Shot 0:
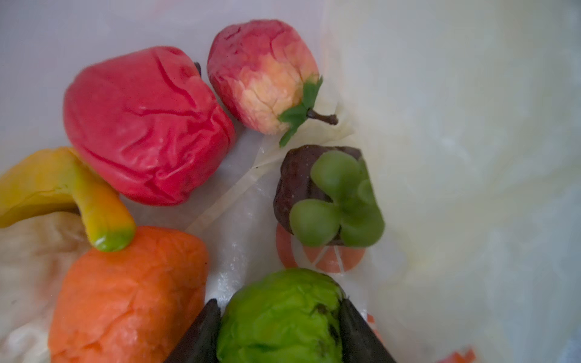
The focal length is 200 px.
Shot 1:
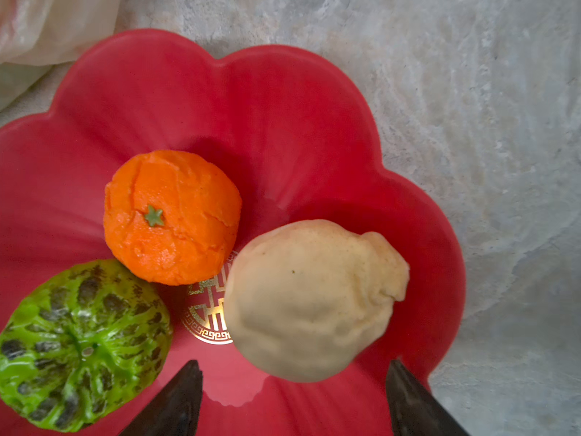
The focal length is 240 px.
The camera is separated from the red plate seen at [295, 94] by 4.8 inches.
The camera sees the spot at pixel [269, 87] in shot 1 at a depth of 4.8 inches.
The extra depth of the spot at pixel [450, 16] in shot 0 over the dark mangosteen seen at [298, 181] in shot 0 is 2.0 inches.
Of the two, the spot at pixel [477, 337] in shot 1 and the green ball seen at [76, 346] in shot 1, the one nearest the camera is the green ball seen at [76, 346] in shot 1.
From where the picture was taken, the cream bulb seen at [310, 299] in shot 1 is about 3.9 inches away.
